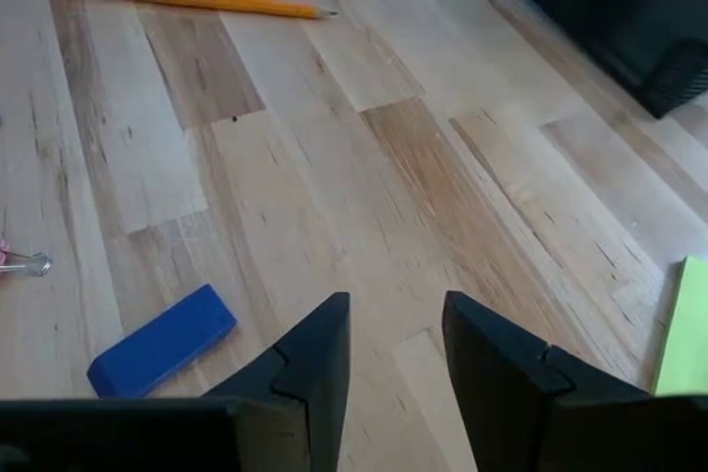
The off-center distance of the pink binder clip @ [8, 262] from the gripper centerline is 0.150 meters left.
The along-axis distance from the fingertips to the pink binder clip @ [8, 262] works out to 0.055 meters.
